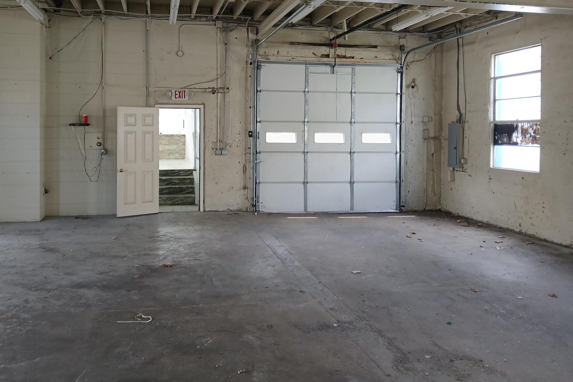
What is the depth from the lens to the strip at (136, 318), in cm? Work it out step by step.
Opposite edges: (117, 321), (151, 320)
Real span parallel to the image plane ~ 29.4 cm
Span in the image = sqrt((151 - 117)**2 + (321 - 320)**2) = 34 px
Focal length ~ 490 px
Distance = focal length * real span / span in the image = 490 * 29.4 / 34 = 423.7 cm
